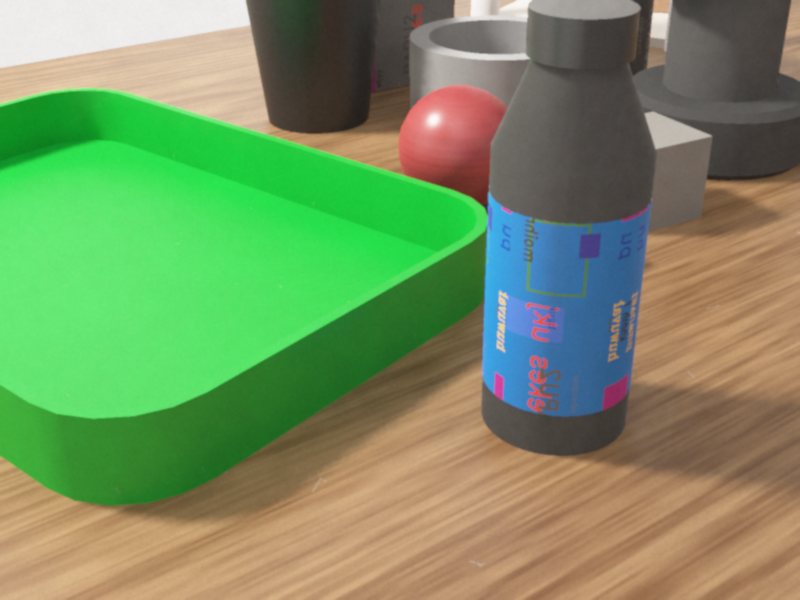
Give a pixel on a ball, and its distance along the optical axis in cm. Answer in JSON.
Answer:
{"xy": [452, 139], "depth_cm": 45.5}

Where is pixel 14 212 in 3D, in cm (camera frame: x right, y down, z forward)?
(-17.9, -4.1, 48.4)

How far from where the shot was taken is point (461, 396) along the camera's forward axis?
35.3 centimetres

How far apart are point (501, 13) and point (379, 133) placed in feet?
0.880

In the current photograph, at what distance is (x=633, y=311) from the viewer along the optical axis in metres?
0.310

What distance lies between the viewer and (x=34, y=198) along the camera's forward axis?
499 millimetres

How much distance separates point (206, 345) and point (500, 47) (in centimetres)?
32.5

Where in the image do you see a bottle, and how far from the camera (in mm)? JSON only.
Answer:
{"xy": [567, 233], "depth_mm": 287}

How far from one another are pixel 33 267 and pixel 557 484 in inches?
9.62

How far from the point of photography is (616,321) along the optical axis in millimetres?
305

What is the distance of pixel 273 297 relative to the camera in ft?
1.343

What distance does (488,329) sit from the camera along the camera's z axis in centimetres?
32.2

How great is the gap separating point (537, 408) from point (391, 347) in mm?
70

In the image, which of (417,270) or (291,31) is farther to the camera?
(291,31)

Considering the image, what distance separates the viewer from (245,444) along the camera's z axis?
0.321 metres

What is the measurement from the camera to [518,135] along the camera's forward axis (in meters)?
0.287

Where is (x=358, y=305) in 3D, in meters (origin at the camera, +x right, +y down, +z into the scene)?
(-0.014, 0.002, 0.345)

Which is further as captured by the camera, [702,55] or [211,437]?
[702,55]

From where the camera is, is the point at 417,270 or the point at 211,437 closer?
the point at 211,437
